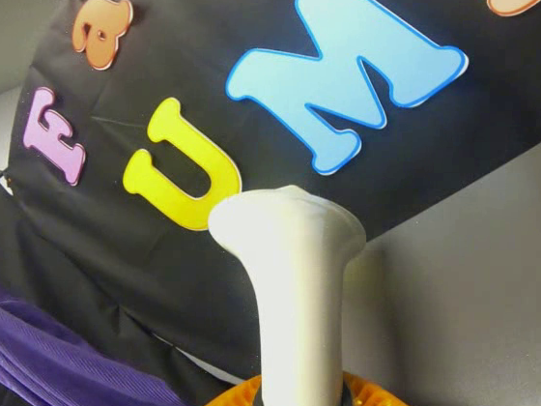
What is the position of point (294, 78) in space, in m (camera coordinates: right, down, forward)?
(0.037, -0.255, 0.524)

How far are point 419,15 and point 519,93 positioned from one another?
0.213m

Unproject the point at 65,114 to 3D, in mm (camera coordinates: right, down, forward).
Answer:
(-610, -319, 763)

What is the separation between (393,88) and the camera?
46.4 centimetres

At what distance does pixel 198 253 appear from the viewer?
796 millimetres

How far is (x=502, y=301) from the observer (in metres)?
0.153

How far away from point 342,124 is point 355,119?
0.087 feet

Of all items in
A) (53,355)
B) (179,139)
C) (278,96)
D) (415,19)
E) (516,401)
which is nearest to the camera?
(516,401)

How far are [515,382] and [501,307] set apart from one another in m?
0.060

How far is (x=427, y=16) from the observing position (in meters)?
0.372

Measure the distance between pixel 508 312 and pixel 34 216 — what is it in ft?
4.440

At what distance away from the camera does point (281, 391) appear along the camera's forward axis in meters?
0.098

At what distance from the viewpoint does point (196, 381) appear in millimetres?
896

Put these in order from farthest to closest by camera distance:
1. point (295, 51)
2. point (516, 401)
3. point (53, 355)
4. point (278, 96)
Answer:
point (278, 96), point (295, 51), point (53, 355), point (516, 401)

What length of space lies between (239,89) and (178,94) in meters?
0.148

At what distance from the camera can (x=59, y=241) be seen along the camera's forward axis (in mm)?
960

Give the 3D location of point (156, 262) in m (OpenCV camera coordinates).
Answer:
(-0.327, 0.185, 0.850)

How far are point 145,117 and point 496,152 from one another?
2.385ft

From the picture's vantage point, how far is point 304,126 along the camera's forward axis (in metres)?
0.564

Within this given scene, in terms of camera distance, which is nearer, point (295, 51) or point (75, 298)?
point (295, 51)

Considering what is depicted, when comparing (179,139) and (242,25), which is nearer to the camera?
(242,25)

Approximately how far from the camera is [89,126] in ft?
2.476

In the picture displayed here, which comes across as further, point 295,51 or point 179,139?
point 179,139
